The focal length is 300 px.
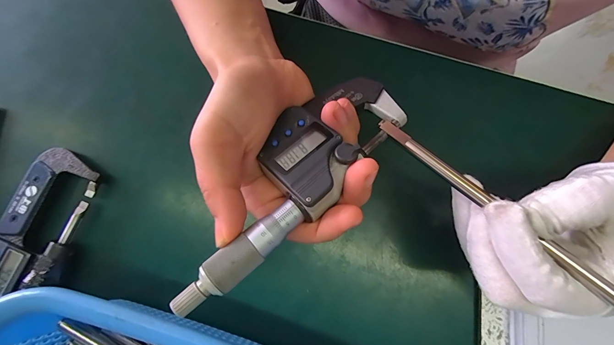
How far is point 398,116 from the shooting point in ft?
0.582

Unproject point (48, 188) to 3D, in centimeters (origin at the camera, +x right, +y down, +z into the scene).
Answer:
(-18.8, 1.2, 21.9)

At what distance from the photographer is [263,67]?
0.538 feet

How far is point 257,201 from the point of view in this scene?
167 mm

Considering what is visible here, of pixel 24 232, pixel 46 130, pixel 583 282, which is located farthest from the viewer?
pixel 46 130

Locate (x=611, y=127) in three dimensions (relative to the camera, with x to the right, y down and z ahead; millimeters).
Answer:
(241, -35, 238)

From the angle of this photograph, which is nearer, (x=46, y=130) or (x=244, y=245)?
(x=244, y=245)

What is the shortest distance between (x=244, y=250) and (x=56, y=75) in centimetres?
23.8

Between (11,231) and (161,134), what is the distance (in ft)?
0.390

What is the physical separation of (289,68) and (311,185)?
0.257 feet

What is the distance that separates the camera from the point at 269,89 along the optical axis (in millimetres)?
161

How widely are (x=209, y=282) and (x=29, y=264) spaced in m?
0.156

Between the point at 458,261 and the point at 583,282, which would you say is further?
the point at 458,261

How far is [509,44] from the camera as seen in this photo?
24.2 cm

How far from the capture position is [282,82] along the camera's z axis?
0.572 ft

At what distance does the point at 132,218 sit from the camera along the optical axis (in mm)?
233

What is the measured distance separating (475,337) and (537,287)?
10.7 centimetres

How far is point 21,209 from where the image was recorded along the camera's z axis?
213 millimetres

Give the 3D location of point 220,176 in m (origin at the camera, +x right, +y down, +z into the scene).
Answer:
(-0.042, 0.002, 0.145)

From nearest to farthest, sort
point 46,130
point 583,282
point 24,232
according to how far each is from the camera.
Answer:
point 583,282
point 24,232
point 46,130

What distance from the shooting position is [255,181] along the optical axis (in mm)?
169

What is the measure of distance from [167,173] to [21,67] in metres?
0.151
